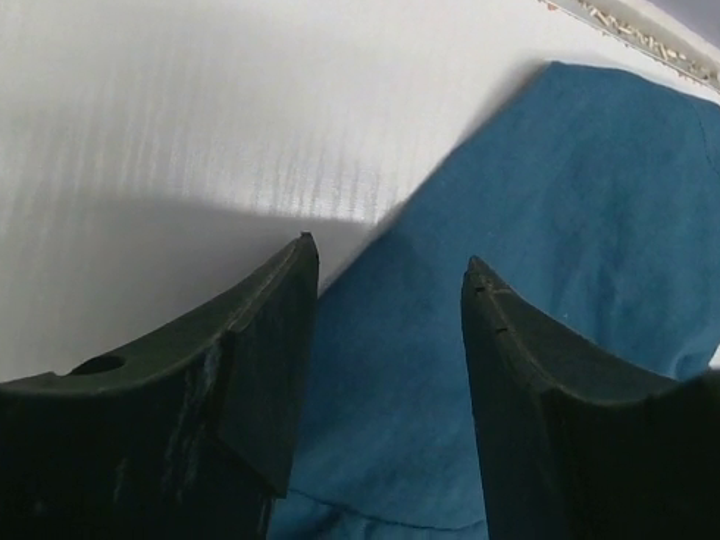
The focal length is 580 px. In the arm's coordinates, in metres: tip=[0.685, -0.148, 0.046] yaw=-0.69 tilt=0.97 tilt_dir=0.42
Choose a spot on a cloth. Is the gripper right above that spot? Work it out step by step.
Cloth: pixel (609, 194)
Where the gripper would land: (361, 262)
Error right in the picture ≈ 0.089 m
Error up in the picture ≈ 0.016 m
Picture right, in the arm's axes = (cos(yaw), sin(yaw)) = (cos(-0.69), sin(-0.69)) = (0.771, -0.637)
Picture up, in the arm's axes = (-sin(yaw), cos(yaw)) = (0.637, 0.771)
Move = error right · picture right + error up · picture up = 0.089 · (0.771, -0.637) + 0.016 · (0.637, 0.771) = (0.079, -0.044) m
Goal = tip + move = (0.685, -0.148) + (0.079, -0.044) = (0.764, -0.192) m
Length of the move = √(0.079² + (-0.044)²) = 0.090 m
Lined up (within 0.02 m)? 0.090 ≥ 0.02, so no
